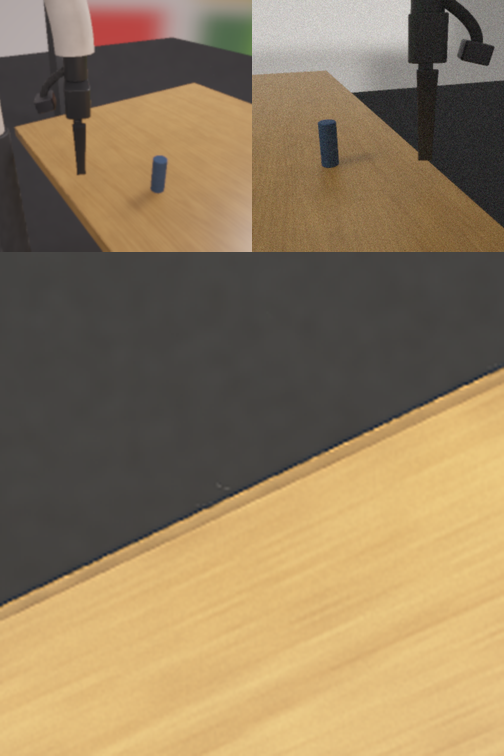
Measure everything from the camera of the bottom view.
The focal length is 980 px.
How much is the distance from point (403, 724) to point (293, 545)?
A) 10 millimetres B) 38 millimetres C) 19 millimetres
Answer: B)
how far between point (139, 752) and point (267, 369)
A) 401 millimetres B) 786 millimetres
Answer: B)
Estimate how far from the lens point (417, 329) is.
A) 920 millimetres B) 477 millimetres C) 128 millimetres D) 247 millimetres
Answer: A)
how far away is point (276, 695) from the camera in this shot
A) 112 millimetres B) 180 millimetres
Answer: B)
Measure how far point (417, 329) and point (276, 695) are from each other.
A) 780 millimetres B) 162 millimetres C) 356 millimetres
Answer: A)
Find the distance between point (139, 752) and the camera.
A) 187 millimetres B) 89 millimetres
Answer: A)
What is the depth value of point (403, 724)?
A) 176 millimetres B) 332 millimetres
Answer: A)
Give the depth of point (293, 545) relative to the camera.
A) 56 millimetres B) 100 millimetres C) 310 millimetres D) 176 millimetres
Answer: D)
